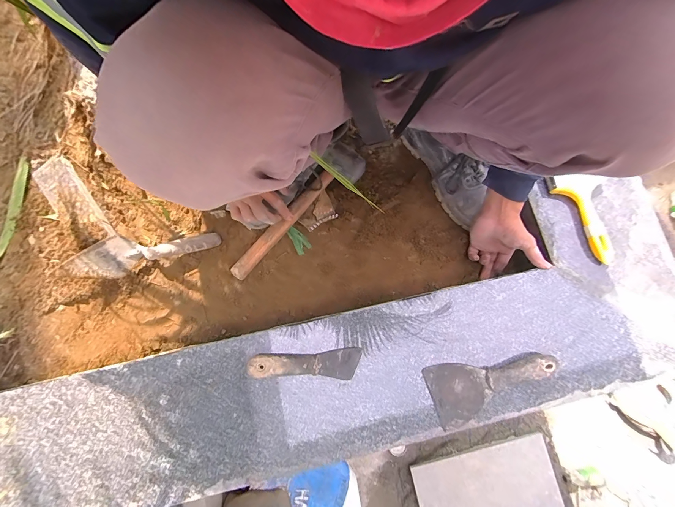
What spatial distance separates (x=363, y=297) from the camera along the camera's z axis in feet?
1.934

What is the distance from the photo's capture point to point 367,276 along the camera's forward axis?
0.600m

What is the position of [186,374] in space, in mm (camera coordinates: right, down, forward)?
(-235, 189, 467)

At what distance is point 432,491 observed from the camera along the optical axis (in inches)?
50.17

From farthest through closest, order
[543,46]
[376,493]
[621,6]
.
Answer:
[376,493]
[543,46]
[621,6]

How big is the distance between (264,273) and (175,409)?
258 millimetres

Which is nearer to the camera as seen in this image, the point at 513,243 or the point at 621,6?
the point at 621,6

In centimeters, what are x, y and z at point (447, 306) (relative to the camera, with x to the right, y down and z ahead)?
(18.2, 8.7, 49.5)

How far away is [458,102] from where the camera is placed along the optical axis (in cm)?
30.5

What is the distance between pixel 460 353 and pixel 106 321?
0.646 m

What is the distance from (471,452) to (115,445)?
1423mm

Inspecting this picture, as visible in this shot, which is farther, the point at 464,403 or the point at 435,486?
the point at 435,486

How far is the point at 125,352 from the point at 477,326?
0.635 m

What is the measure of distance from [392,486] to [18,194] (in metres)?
1.699

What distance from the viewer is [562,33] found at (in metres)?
0.213

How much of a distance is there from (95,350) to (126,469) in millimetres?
230

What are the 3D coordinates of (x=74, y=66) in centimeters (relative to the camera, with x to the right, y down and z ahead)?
(-48.9, -34.7, 55.7)

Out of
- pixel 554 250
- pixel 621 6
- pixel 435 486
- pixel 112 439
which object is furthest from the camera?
pixel 435 486

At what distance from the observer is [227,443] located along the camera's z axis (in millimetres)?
453

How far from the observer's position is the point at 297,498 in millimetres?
1322

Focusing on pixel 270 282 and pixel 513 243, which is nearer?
pixel 513 243

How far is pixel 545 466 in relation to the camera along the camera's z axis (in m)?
1.352

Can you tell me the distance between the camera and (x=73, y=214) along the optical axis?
58.1 centimetres
